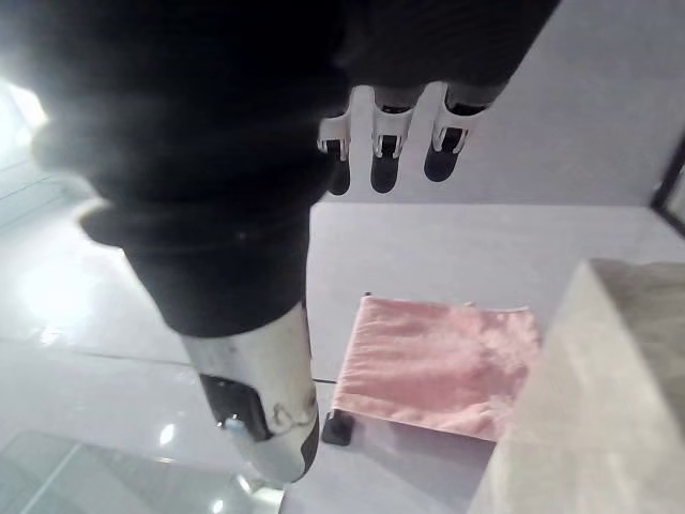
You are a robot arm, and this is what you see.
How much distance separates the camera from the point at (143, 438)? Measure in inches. Maybe 27.3 in.
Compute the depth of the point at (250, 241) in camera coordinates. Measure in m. Approximately 0.070 m.
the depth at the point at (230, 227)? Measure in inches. Approximately 2.6 in.
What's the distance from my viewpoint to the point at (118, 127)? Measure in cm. 5.2 cm from the camera.
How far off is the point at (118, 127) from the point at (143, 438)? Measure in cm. 83.7 cm
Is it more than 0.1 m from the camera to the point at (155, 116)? Nope
